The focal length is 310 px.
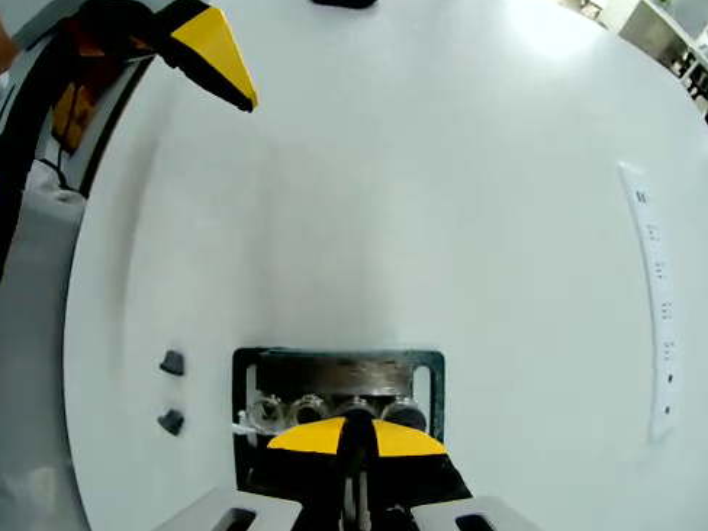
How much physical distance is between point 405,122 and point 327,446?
9.62 inches

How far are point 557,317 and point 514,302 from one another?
0.140 feet

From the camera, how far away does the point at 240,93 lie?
0.094 metres

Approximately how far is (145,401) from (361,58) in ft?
1.206

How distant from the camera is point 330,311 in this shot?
0.653ft

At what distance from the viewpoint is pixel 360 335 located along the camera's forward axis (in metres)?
0.195

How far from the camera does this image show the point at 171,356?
0.181m

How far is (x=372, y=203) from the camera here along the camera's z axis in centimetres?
22.0

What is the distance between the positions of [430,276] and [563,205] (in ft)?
0.483

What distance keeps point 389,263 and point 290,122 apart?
0.149 meters

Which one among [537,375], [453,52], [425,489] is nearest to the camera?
[425,489]

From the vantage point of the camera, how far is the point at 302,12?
11.75 inches

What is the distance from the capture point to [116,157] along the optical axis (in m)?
0.239

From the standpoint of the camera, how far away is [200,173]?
0.229m

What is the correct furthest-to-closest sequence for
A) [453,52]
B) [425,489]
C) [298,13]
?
[298,13]
[453,52]
[425,489]

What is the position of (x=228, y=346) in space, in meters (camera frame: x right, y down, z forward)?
(-0.085, 0.054, 0.192)

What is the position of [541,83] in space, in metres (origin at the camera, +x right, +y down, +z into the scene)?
(0.221, -0.217, 0.267)

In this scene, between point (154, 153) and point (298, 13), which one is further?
point (298, 13)

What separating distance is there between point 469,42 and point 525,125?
0.456ft

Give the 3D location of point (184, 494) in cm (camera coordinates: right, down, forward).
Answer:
(-12.8, 17.2, 15.9)

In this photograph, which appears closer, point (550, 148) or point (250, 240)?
point (250, 240)

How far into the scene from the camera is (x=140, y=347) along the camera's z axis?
190 mm

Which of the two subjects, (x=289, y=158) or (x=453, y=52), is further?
(x=453, y=52)
